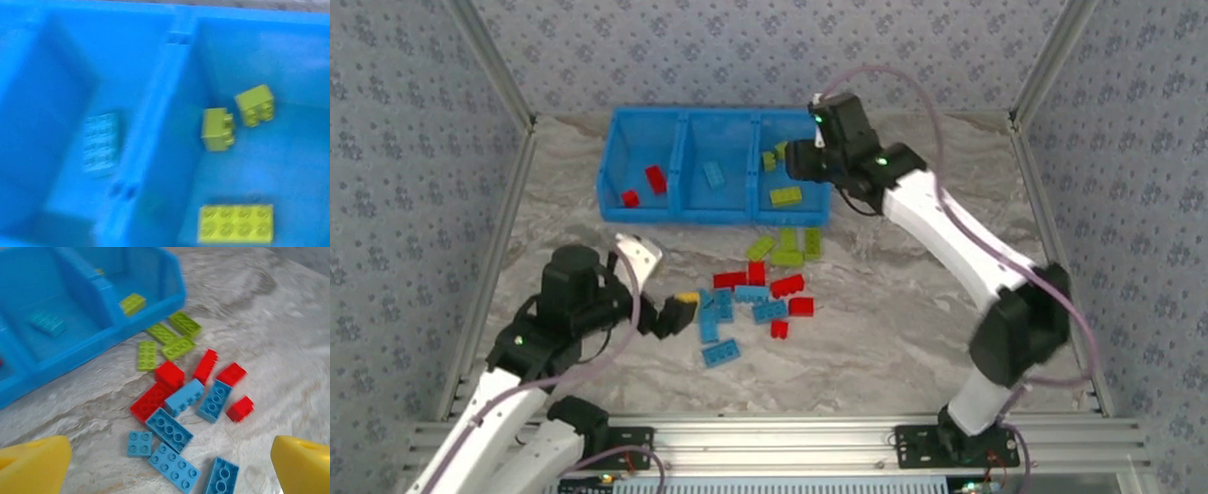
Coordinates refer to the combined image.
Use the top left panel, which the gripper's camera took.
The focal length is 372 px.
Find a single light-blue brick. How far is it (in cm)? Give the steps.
Pixel: (101, 142)
Opposite edges: (102, 114), (102, 176)
Size in the image = 176 - 114 = 62 px
Physical size ~ 6.9 cm
Distance from the camera = focal length * physical size / size in the image = 372 * 6.9 / 62 = 41.4 cm
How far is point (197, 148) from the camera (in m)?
0.365
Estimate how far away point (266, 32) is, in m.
0.304
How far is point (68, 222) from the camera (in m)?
0.380
